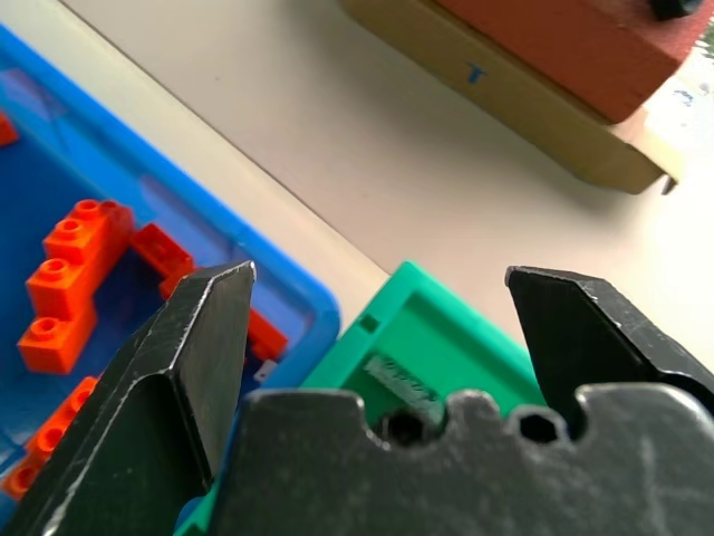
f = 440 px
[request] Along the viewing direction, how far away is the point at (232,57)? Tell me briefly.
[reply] The distance from the camera to the point at (232,57) is 32.9 cm.
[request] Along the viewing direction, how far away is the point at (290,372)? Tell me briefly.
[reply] The distance from the camera to the point at (290,372) is 17.0 cm.
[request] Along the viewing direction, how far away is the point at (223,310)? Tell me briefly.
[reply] The distance from the camera to the point at (223,310) is 7.8 cm.
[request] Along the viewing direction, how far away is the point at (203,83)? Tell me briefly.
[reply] The distance from the camera to the point at (203,83) is 31.1 cm.
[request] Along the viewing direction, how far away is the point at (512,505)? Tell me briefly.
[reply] The distance from the camera to the point at (512,505) is 4.2 cm.
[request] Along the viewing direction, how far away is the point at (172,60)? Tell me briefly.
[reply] The distance from the camera to the point at (172,60) is 31.3 cm.
